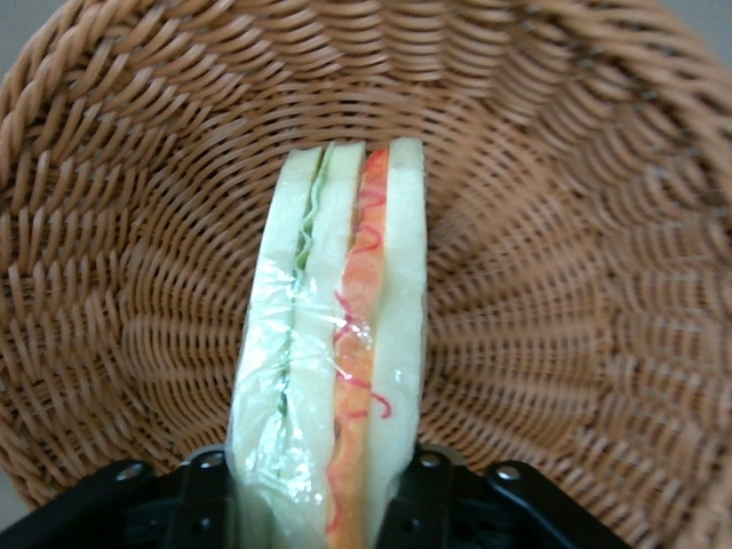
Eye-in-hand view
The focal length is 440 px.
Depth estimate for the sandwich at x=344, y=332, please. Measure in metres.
0.110 metres

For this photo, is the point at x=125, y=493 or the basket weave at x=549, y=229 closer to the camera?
the point at x=125, y=493

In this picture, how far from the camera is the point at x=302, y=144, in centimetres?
17.7 centimetres

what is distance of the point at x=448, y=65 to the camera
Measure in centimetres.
15.4 centimetres

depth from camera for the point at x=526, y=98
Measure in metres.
0.153 metres

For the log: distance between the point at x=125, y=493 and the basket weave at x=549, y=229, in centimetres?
16.4 centimetres

